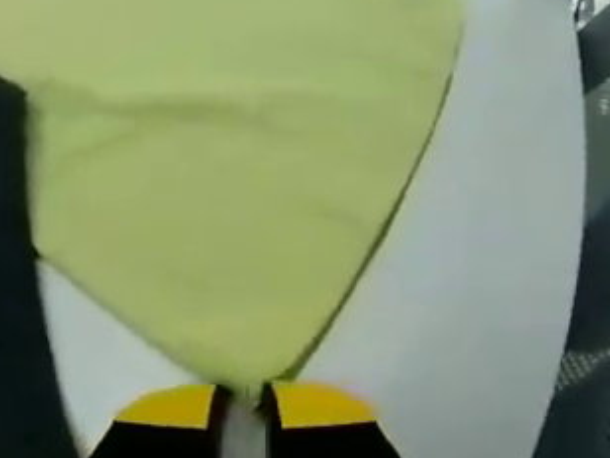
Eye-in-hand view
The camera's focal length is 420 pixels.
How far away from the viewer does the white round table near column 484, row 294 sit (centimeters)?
The white round table near column 484, row 294 sits about 14.8 centimetres away.
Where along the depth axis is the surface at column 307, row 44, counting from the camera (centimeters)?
Looks like 20.1 centimetres.
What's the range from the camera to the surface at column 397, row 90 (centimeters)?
That's 18.9 centimetres.
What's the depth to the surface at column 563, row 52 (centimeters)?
That's 22.2 centimetres.
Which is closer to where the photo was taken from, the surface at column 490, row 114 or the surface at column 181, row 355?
The surface at column 181, row 355.
